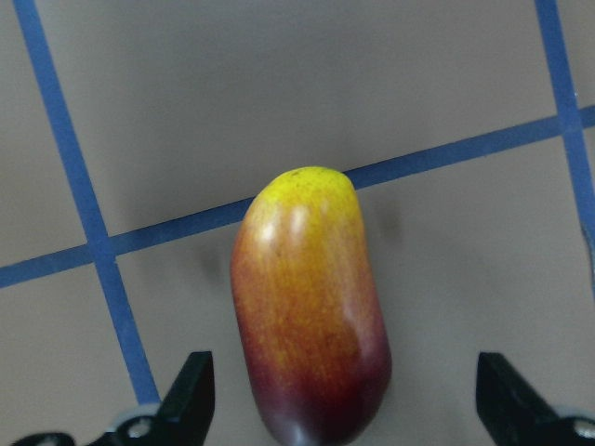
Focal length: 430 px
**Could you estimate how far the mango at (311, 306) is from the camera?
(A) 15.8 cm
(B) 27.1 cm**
(A)

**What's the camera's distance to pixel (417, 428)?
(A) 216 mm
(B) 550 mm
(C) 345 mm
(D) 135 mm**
(A)

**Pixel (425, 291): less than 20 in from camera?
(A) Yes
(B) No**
(A)

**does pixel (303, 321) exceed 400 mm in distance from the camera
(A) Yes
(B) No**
(B)

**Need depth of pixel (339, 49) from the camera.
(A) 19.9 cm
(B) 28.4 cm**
(A)

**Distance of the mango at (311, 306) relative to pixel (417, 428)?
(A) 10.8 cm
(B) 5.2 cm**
(A)

